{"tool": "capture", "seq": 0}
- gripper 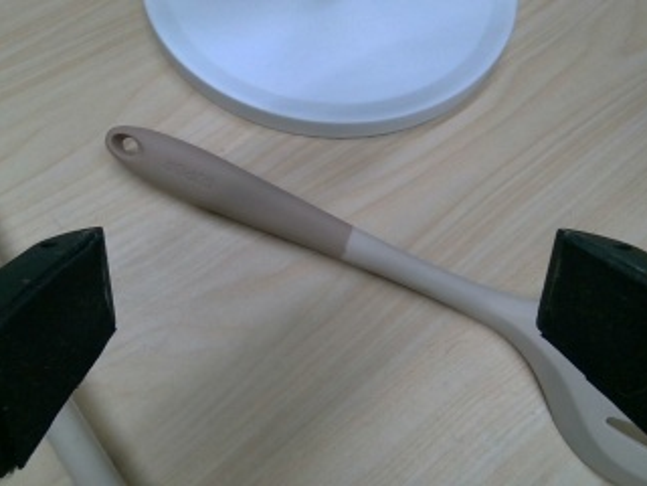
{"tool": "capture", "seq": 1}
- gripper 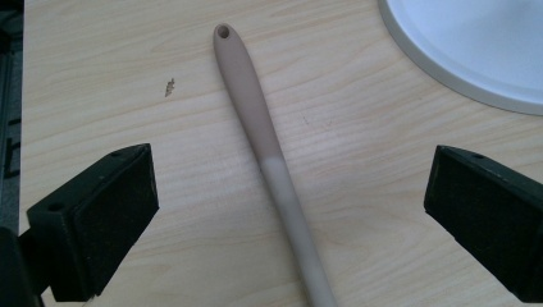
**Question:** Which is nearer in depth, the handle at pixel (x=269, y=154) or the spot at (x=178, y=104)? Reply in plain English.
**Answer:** The handle at pixel (x=269, y=154) and the spot at (x=178, y=104) differ in depth, and the closer of them is the handle at pixel (x=269, y=154).

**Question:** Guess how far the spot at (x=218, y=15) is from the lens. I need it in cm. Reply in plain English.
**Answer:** Looking through the camera, the spot at (x=218, y=15) is about 22.7 cm away.

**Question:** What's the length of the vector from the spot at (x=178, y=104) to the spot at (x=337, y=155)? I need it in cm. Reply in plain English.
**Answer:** The Euclidean distance from the spot at (x=178, y=104) to the spot at (x=337, y=155) measures 11.8 cm.

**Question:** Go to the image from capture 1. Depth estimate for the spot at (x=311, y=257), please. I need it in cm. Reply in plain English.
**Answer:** The distance from the camera to the spot at (x=311, y=257) comes out to 14.7 cm.

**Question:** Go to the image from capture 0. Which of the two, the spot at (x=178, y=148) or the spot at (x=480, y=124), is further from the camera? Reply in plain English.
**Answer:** As for the spot at (x=178, y=148) and the spot at (x=480, y=124), the farther away is the spot at (x=480, y=124).

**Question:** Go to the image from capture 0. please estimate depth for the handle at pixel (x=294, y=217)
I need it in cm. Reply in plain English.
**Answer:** The distance from the camera to the handle at pixel (x=294, y=217) comes out to 18.7 cm.

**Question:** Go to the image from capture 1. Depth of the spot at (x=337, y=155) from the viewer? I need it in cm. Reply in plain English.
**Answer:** The depth of the spot at (x=337, y=155) is 18.1 cm.

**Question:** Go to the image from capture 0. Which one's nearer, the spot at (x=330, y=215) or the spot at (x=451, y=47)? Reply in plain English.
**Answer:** Looking at the spot at (x=330, y=215) and the spot at (x=451, y=47), what sits nearer the lens is the spot at (x=330, y=215).

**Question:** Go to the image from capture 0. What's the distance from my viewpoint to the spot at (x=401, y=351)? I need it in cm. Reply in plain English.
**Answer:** The spot at (x=401, y=351) is at a depth of 18.4 cm.

